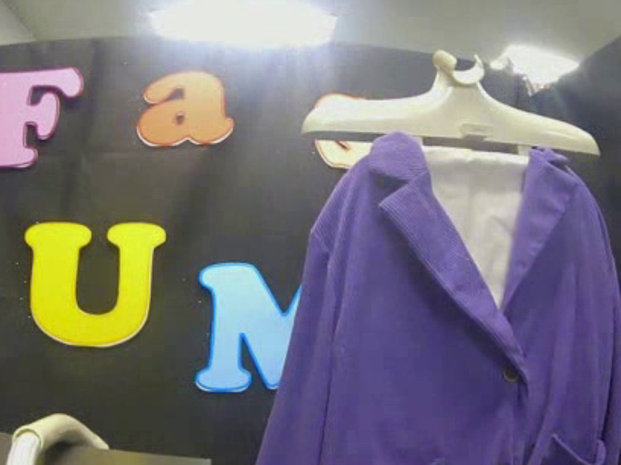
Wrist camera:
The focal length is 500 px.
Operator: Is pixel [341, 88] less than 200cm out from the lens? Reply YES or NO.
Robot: YES
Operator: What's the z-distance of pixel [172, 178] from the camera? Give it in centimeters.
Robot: 111cm
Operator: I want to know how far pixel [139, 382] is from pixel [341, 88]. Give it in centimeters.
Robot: 97cm
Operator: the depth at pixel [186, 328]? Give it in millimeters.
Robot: 1014mm
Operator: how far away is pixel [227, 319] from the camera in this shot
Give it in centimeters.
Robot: 102cm
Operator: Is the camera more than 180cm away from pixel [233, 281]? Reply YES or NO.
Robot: NO
